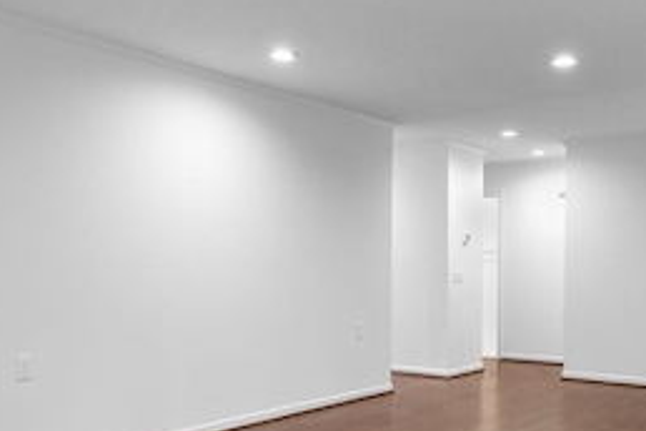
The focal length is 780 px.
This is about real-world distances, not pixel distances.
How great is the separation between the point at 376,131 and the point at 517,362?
386cm

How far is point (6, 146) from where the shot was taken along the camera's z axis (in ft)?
14.5

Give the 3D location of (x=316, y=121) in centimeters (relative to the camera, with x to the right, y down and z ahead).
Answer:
(-3, -76, 658)

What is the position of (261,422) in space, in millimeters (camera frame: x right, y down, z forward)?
(-452, 1568, 5862)

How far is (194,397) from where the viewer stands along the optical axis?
17.7 feet

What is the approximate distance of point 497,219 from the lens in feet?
32.1

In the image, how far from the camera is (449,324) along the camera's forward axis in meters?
8.25

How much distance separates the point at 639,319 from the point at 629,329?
5.7 inches

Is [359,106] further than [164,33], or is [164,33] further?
[359,106]

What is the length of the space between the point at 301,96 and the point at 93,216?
212cm

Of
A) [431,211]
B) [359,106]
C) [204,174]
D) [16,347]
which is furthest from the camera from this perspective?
[431,211]

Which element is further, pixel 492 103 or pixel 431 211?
pixel 431 211

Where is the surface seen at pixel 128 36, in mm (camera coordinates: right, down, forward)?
(-1110, -1024, 4771)

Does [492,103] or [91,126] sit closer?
[91,126]

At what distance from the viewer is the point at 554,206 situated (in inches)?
370

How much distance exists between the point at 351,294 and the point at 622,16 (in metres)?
3.49

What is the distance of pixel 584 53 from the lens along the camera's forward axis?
486 centimetres

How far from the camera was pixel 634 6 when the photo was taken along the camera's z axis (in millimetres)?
3975

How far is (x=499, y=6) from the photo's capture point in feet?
13.3

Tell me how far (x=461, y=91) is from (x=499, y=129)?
1.68 m

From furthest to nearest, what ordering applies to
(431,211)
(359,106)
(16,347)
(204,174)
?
(431,211), (359,106), (204,174), (16,347)

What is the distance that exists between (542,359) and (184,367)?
5497mm

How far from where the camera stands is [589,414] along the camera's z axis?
6065mm
